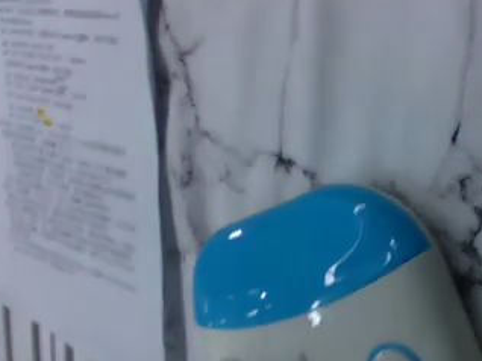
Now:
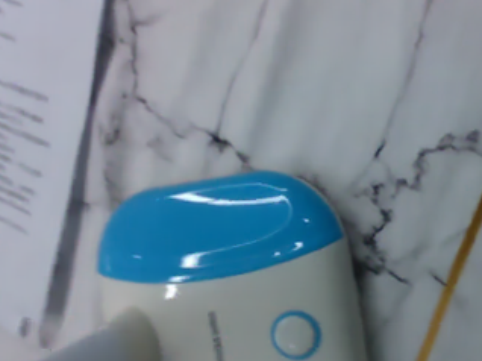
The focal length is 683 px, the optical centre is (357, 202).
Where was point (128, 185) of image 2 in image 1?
[211, 227]
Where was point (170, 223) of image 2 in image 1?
[247, 263]
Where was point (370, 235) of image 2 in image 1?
[468, 242]
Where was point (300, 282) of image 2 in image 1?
[390, 313]
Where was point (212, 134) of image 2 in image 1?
[277, 155]
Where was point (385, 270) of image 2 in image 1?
out of view
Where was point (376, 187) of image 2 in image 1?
[462, 181]
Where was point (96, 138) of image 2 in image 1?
[173, 183]
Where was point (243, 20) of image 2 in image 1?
[279, 18]
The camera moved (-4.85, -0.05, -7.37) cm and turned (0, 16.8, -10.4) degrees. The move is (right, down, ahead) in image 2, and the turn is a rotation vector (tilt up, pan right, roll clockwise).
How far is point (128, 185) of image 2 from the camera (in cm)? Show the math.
Match in image 1: (211, 227)
Lens distortion: small
With the camera's turn undone = (211, 227) rotated by (0, -16.8, 10.4) degrees = (-21, 180)
Parallax in x = -21 − 128 = -149 px
Pixels from centre = -21 − 357 = -378 px
Depth = (focal length × move right − pixels from centre × move ahead) ÷ parallax = (683 × (-4.85) − (-378) × (-7.37)) ÷ (-149) = (-3312.55 − 2785.86) ÷ (-149) = -6098.41 ÷ (-149) = 40.9 cm
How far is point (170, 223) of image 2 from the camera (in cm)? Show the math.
Match in image 1: (247, 263)
Lens distortion: small
With the camera's turn undone = (247, 263) rotated by (0, -16.8, 10.4) degrees = (15, 227)
Parallax in x = 15 − 170 = -155 px
Pixels from centre = 15 − 357 = -342 px
Depth = (focal length × move right − pixels from centre × move ahead) ÷ parallax = (683 × (-4.85) − (-342) × (-7.37)) ÷ (-155) = (-3312.55 − 2520.54) ÷ (-155) = -5833.09 ÷ (-155) = 37.6 cm
